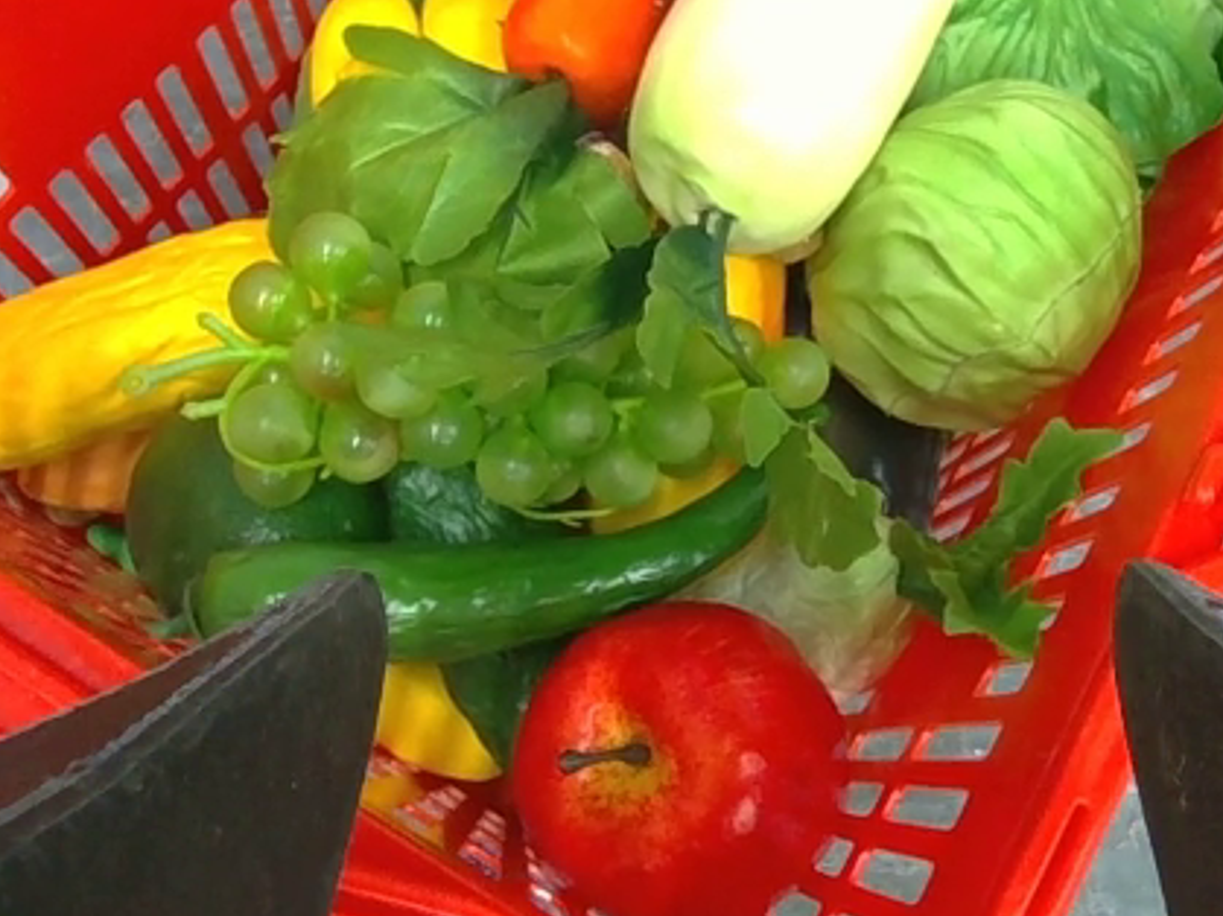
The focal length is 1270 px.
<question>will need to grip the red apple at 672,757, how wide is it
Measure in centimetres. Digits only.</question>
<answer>7</answer>
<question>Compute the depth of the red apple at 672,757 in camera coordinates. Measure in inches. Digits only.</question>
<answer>11</answer>
